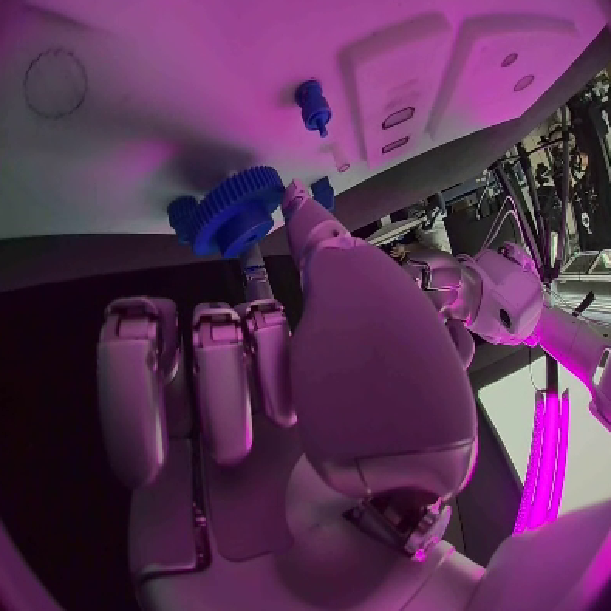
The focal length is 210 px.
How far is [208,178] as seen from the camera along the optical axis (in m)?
0.109

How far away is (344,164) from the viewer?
128mm

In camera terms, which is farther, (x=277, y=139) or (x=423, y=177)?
(x=423, y=177)

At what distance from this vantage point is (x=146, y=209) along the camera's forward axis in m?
0.102

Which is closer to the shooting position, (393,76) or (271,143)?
(393,76)

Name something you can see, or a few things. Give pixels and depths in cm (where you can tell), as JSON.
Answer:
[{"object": "blue gear", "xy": [238, 211]}, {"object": "blue peg", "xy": [313, 104], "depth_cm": 7.4}]

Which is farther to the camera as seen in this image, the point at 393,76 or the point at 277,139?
the point at 277,139

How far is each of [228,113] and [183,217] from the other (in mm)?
65

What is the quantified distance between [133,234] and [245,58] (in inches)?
5.44

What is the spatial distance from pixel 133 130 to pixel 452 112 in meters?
0.196

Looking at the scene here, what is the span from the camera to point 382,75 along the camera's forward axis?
0.068 meters

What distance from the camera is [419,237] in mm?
1666

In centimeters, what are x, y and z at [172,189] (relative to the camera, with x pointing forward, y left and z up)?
(10.0, 7.9, 5.3)

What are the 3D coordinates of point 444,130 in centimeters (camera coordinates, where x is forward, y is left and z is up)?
(13.5, -12.6, 12.3)

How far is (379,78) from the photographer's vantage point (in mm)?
70

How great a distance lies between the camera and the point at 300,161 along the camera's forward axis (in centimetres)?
13.5

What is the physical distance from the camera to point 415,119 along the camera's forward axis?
0.109m

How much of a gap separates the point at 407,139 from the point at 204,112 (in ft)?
0.493
